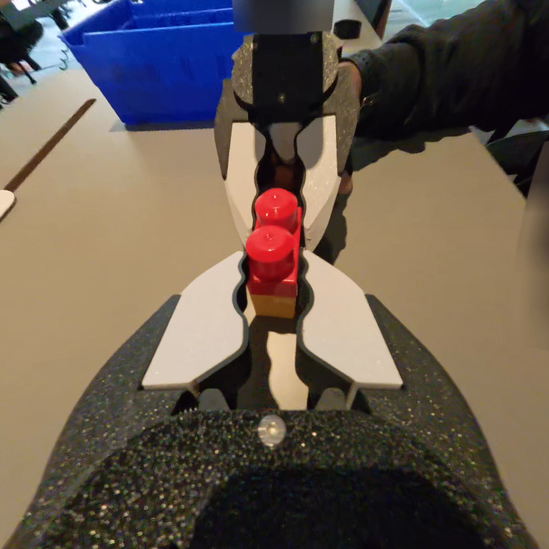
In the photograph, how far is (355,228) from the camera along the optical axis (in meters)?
0.225

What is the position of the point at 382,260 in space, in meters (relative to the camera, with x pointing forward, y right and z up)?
(0.204, 0.096, 0.012)

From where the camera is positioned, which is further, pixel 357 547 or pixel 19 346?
pixel 19 346

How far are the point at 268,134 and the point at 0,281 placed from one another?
0.283m

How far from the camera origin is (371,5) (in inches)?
26.87

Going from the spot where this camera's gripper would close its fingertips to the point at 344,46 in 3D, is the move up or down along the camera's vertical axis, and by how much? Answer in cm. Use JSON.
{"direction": "up", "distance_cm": 53.7}

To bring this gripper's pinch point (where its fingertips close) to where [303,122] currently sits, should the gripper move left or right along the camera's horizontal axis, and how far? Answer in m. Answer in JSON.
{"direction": "right", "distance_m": 0.021}

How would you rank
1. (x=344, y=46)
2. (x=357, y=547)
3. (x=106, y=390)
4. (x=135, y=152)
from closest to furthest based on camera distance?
(x=357, y=547), (x=106, y=390), (x=135, y=152), (x=344, y=46)

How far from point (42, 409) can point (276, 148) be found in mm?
256

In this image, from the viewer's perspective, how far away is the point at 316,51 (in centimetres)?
15.1

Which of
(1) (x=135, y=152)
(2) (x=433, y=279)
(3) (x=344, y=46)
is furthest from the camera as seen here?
(3) (x=344, y=46)

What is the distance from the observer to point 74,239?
24.2cm

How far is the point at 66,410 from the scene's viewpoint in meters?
0.158

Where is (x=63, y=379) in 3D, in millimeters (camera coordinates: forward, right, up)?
(169, -155, -77)

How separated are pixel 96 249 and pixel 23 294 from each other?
0.069m

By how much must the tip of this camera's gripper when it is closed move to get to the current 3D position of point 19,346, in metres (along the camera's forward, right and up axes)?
(0.040, -0.204, -0.067)

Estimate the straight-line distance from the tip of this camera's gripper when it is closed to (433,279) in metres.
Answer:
0.141

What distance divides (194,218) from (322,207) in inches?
5.99

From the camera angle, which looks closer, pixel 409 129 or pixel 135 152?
pixel 409 129

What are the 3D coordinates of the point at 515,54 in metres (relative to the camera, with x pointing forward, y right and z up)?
(0.234, 0.244, 0.224)

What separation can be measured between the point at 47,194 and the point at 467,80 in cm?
49.9

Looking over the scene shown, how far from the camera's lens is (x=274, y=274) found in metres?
0.131

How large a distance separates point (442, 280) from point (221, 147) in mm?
203

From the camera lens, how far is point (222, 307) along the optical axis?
0.088 metres

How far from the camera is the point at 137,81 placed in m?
0.307

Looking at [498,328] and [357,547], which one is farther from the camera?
[498,328]

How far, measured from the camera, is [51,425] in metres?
0.154
